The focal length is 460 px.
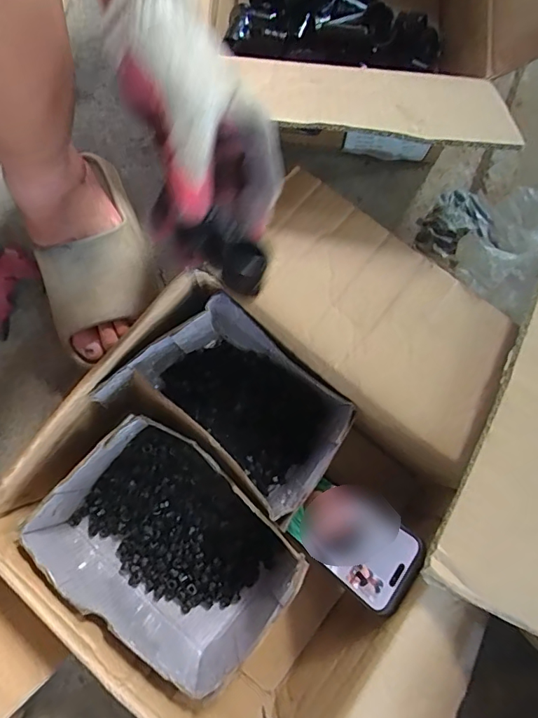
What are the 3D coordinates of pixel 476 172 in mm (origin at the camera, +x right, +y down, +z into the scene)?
(273, -246, 612)

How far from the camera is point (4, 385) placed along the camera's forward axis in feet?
1.722

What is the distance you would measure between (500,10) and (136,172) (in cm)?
43.7

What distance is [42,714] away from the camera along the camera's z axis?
46.8 centimetres

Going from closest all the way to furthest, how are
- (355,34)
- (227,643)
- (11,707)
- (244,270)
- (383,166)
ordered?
(244,270) < (11,707) < (227,643) < (355,34) < (383,166)

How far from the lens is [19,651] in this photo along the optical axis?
397 millimetres

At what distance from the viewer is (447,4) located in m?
0.595

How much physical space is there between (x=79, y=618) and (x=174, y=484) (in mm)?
136

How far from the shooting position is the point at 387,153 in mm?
557

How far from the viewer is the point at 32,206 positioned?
444 millimetres

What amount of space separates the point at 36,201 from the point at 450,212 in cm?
45.4

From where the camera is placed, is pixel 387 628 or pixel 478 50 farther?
pixel 478 50

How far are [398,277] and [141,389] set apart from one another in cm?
25.5

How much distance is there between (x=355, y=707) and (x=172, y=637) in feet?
0.623

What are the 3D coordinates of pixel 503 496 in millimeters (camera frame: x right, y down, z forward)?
(179, 105, 354)

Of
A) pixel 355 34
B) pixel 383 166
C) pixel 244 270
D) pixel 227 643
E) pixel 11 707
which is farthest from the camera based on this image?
pixel 383 166

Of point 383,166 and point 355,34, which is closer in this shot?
point 355,34

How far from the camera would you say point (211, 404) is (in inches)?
19.85

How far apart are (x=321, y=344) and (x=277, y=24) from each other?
1.404 ft

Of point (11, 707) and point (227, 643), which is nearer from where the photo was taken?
point (11, 707)

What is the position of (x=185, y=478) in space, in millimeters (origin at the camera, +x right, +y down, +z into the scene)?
(-83, 120, 465)

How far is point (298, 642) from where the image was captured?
0.472 meters

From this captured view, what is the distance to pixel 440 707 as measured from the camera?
1.279 feet
